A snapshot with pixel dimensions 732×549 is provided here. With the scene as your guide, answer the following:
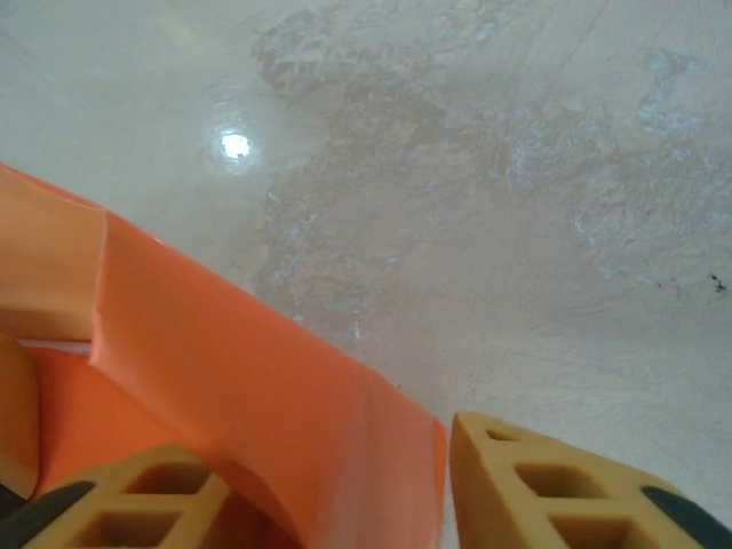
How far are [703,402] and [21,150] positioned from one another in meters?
0.524

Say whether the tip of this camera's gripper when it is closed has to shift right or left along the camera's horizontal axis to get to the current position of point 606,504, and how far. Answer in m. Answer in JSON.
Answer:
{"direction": "right", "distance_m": 0.032}

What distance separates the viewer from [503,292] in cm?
24.4

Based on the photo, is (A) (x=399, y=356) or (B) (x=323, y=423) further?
(A) (x=399, y=356)

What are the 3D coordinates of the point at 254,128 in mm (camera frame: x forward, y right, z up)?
(328, -80, 105)

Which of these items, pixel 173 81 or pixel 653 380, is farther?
pixel 173 81

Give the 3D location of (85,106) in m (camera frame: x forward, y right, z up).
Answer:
(0.390, -0.243, 0.144)

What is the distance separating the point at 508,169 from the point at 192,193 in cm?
21.7

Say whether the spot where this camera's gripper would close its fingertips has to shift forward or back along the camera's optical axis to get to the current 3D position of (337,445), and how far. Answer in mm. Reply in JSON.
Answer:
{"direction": "back", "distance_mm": 18}

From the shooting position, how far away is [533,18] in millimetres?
293

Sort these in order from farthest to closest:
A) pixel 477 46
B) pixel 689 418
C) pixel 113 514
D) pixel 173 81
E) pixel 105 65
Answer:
1. pixel 105 65
2. pixel 173 81
3. pixel 477 46
4. pixel 689 418
5. pixel 113 514

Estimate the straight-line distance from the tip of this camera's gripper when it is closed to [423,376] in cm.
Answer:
15.2

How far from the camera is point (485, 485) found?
0.227 ft

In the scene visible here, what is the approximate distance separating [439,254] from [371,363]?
0.240 ft

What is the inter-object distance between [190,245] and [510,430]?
0.275 meters

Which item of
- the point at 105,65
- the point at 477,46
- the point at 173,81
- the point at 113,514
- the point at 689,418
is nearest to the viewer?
the point at 113,514

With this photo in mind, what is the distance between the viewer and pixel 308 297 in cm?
27.4

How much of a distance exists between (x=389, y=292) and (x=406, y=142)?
0.100 metres

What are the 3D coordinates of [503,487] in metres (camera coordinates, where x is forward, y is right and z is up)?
(0.064, 0.020, -0.031)

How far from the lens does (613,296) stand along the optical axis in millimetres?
228

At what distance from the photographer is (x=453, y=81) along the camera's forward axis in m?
0.294

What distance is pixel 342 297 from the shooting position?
268mm

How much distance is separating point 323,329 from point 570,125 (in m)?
0.188

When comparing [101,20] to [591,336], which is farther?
[101,20]

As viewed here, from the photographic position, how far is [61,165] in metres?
0.374

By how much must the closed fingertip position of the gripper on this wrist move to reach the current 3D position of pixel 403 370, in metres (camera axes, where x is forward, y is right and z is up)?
(0.151, 0.021, -0.020)

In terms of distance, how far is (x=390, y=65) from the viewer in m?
0.312
